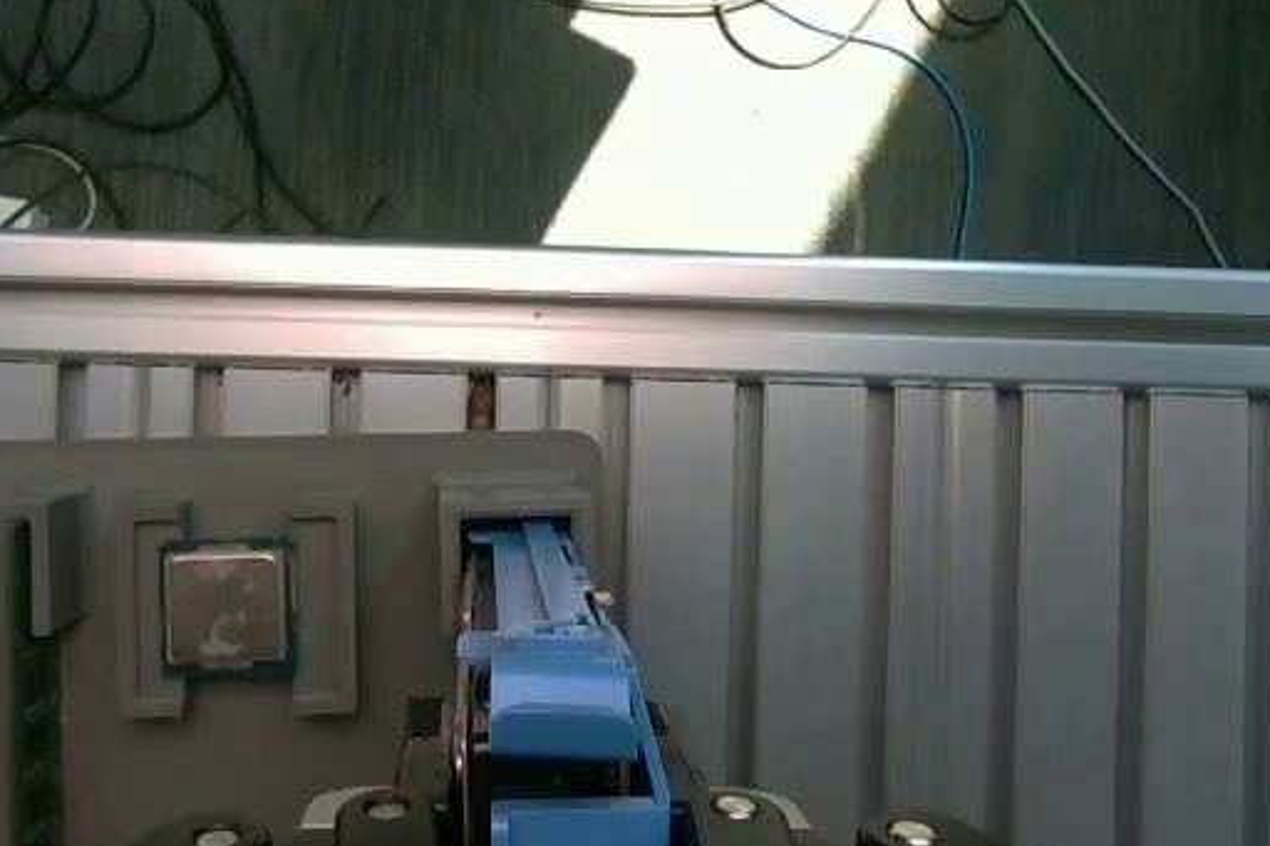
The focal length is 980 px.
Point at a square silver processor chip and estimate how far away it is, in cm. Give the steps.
Pixel: (224, 589)
Opposite edges: (164, 607), (286, 607)
Size in the image = 286 − 164 = 122 px
Real size ≈ 3.3 cm
Distance = focal length × real size / size in the image = 980 × 3.3 / 122 = 26.5 cm
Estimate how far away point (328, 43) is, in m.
1.138
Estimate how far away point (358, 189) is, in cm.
113.6
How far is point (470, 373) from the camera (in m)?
0.291
